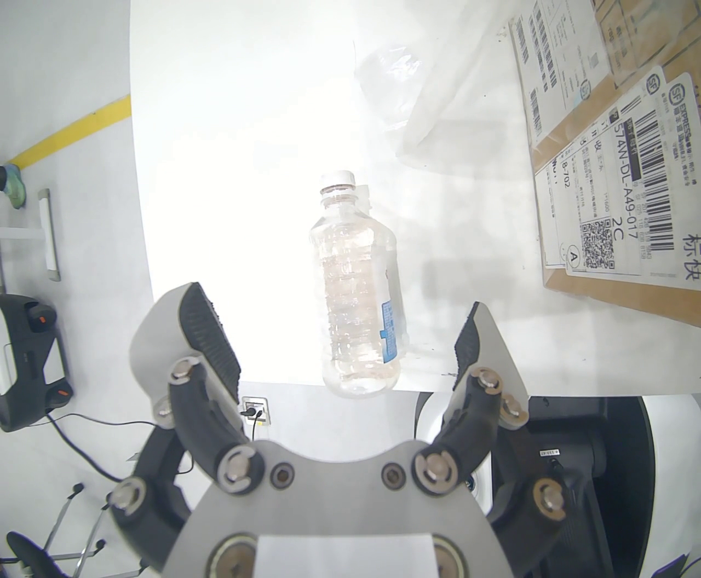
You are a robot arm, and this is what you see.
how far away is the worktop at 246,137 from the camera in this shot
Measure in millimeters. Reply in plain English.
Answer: The camera sees the worktop at 246,137 at a depth of 267 mm.
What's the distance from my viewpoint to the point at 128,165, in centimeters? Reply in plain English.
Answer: The point at 128,165 has a depth from the camera of 116 cm.
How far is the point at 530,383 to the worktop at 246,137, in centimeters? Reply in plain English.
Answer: The actual distance between the point at 530,383 and the worktop at 246,137 is close to 36 cm.
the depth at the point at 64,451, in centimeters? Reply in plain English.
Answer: From the lens, the point at 64,451 is about 140 cm away.
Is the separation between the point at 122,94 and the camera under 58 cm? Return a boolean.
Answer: false
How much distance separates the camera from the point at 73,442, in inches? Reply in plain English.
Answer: The z-distance from the camera to the point at 73,442 is 55 in.
